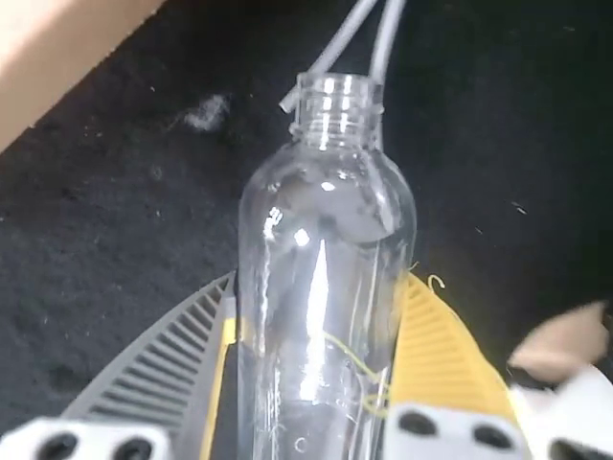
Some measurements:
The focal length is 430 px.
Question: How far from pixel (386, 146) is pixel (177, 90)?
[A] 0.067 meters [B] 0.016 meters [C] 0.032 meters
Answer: [A]

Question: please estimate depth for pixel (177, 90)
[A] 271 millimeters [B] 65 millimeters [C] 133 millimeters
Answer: [C]

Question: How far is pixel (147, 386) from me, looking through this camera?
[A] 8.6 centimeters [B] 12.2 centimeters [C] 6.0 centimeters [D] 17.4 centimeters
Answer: [A]

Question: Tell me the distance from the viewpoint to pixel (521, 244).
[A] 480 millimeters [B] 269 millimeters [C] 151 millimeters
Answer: [C]

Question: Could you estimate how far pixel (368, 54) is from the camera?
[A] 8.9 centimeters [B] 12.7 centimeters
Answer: [B]

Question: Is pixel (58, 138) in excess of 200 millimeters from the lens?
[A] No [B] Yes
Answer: [A]

